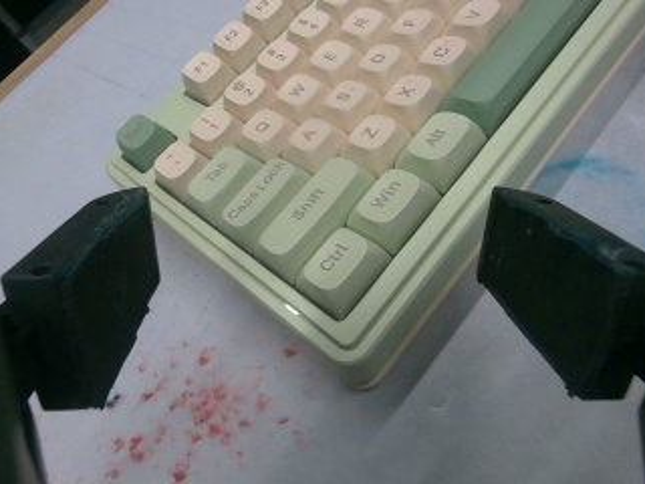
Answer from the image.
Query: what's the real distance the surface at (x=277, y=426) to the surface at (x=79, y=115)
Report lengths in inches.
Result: 10
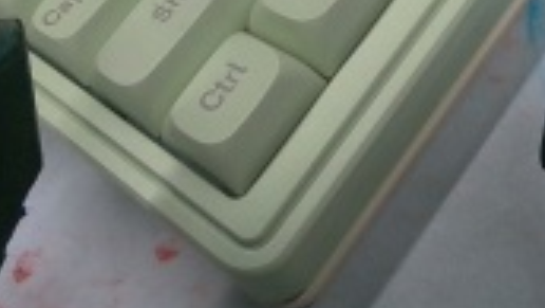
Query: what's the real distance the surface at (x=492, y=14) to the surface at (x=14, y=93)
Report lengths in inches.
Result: 3
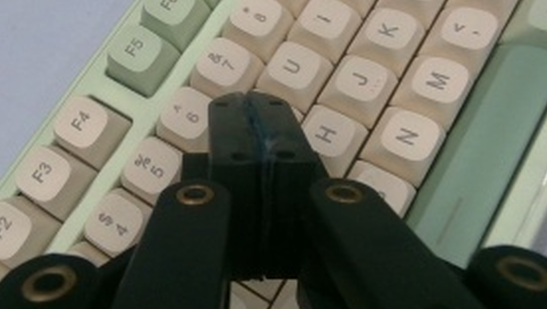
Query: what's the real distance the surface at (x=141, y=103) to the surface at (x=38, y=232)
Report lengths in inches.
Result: 2
